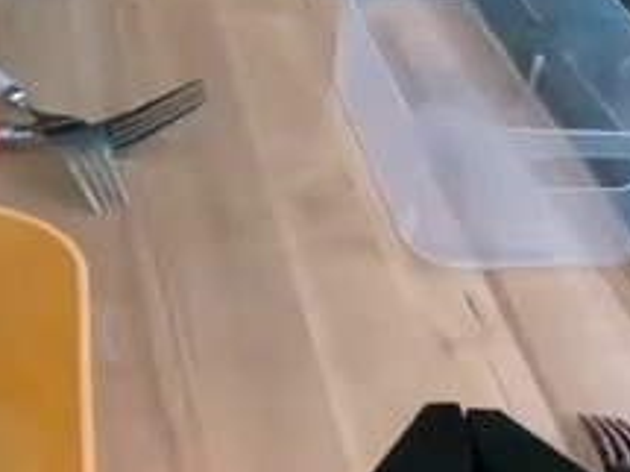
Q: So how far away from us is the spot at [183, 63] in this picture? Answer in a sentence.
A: That's 539 mm.
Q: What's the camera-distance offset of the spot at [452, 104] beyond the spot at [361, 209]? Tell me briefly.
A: About 85 mm further away.
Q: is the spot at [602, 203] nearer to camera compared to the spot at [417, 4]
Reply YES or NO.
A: YES
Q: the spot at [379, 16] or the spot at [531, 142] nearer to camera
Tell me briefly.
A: Should be the spot at [531, 142].
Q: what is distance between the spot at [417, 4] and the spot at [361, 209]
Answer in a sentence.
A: The distance is about 239 mm.
